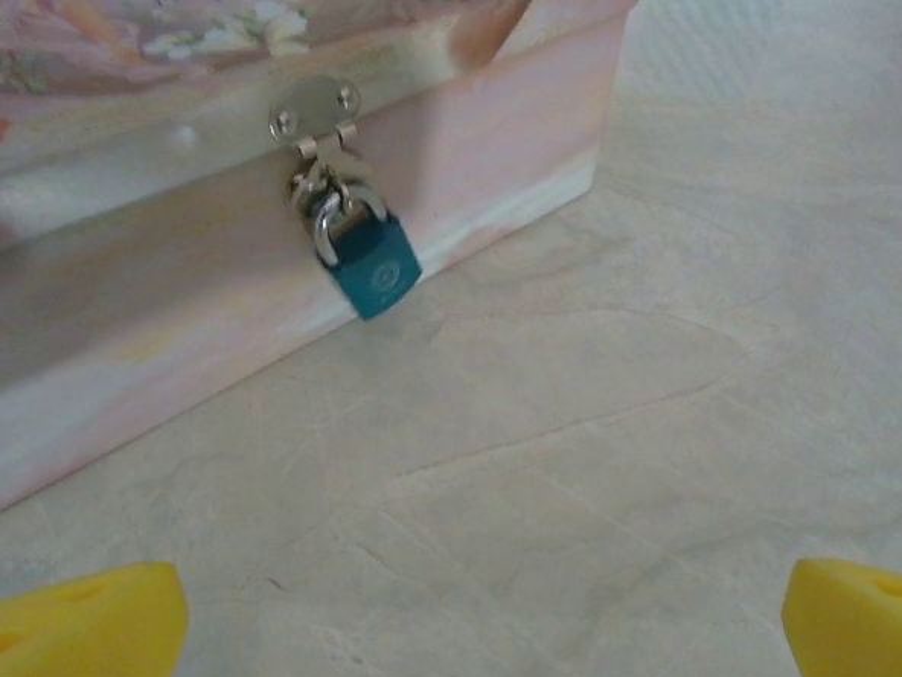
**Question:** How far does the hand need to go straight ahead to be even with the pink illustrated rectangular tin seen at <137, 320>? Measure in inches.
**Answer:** 2.6 in forward.

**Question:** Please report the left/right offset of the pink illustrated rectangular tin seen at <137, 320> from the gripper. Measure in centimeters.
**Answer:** Should be 8.3 cm to the left.

